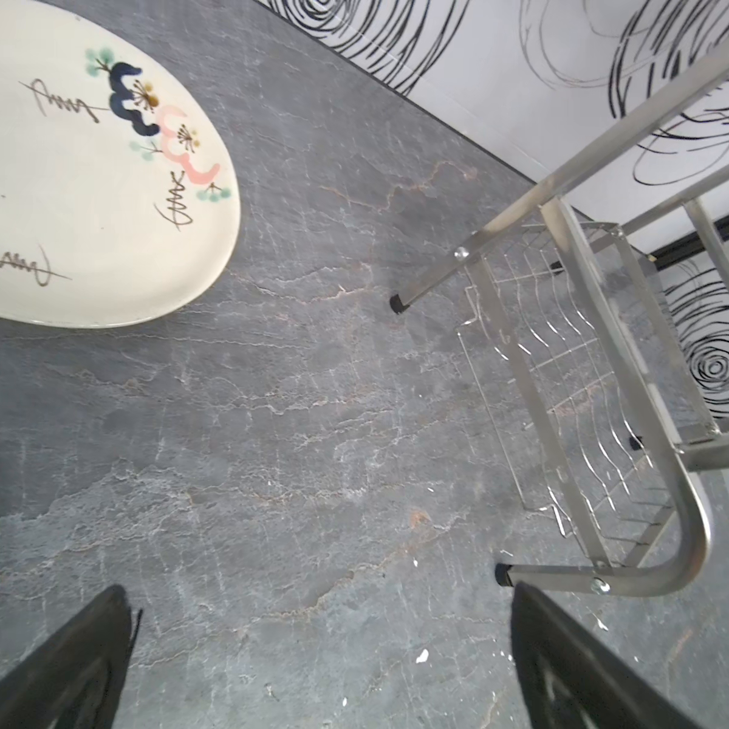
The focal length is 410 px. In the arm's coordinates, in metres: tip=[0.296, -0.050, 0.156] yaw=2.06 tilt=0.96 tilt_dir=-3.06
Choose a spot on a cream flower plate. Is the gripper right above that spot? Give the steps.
Cream flower plate: at (15, 158)
Where the gripper would land: (177, 574)
Error right in the image ≈ -0.116 m
Error up in the image ≈ 0.202 m
Image right, in the arm's axes = (cos(yaw), sin(yaw)) = (cos(2.06), sin(2.06)) = (-0.470, 0.883)
Image up, in the arm's axes = (-sin(yaw), cos(yaw)) = (-0.883, -0.470)
Move = error right × image right + error up × image up = -0.116 × (-0.470, 0.883) + 0.202 × (-0.883, -0.470) = (-0.124, -0.197) m
Target = tip + move = (0.296, -0.050) + (-0.124, -0.197) = (0.172, -0.247) m
Distance to move = √((-0.124)² + (-0.197)²) = 0.233 m
Lined up (within 0.02 m)? 0.233 ≥ 0.02, so no
